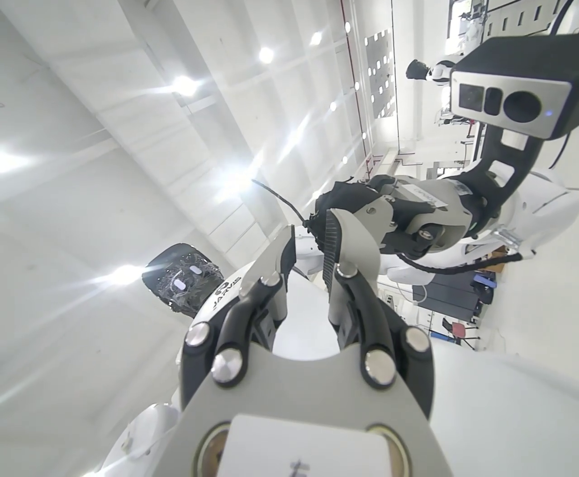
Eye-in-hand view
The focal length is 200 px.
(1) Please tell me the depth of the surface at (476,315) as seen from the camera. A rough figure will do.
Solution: 168 inches.
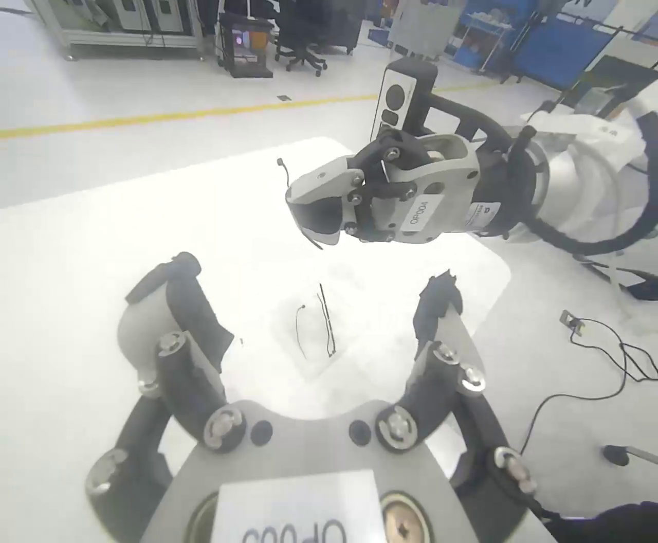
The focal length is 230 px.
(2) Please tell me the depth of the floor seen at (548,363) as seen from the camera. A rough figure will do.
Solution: 44 inches.
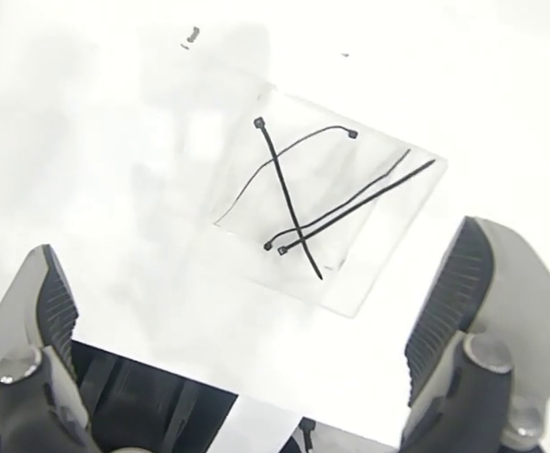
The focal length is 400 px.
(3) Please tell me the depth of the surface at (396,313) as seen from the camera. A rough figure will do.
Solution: 10 inches.
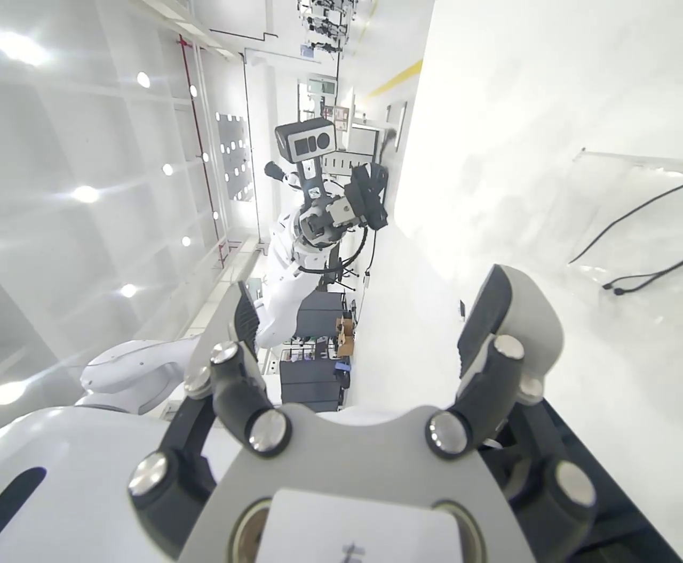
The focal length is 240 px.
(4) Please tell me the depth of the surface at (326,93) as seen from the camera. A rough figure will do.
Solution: 235 inches.
